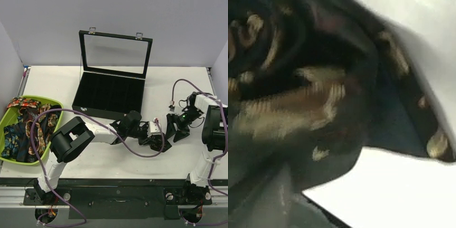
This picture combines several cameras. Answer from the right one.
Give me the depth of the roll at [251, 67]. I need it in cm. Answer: 14.0 cm
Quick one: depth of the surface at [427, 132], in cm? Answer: 16.1 cm
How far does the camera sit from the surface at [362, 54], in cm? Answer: 14.2 cm
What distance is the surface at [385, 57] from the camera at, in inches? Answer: 5.8 in
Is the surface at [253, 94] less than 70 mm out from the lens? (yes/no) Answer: no
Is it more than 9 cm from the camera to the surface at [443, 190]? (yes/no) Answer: yes
